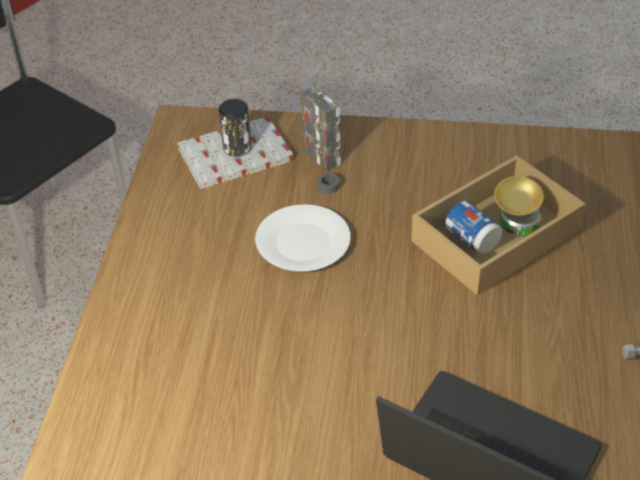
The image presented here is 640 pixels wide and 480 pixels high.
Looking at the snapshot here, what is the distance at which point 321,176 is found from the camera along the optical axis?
240.2cm

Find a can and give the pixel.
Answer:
(235, 127)

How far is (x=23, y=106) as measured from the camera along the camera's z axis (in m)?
3.262

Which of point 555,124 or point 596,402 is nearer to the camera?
point 596,402

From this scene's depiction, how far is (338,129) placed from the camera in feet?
7.819

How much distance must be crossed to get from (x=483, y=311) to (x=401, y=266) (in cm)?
20.0

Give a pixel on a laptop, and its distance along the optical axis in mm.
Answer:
[485, 427], 1921 mm

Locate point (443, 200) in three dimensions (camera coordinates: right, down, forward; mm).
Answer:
(258, -82, 2254)

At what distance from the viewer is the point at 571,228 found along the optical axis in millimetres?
2260

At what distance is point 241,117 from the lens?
2.380m

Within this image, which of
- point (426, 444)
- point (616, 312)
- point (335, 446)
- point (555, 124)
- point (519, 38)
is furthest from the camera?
point (519, 38)

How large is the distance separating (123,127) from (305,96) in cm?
169.4

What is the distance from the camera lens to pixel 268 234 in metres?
2.285

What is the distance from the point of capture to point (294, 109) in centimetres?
396.8

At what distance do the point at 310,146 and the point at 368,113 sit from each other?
4.987 ft

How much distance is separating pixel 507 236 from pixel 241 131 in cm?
63.0

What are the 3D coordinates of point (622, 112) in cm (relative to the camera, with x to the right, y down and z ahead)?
(109.6, -46.2, 391.1)

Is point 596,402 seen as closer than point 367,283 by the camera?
Yes

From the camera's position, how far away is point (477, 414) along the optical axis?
1.941 meters
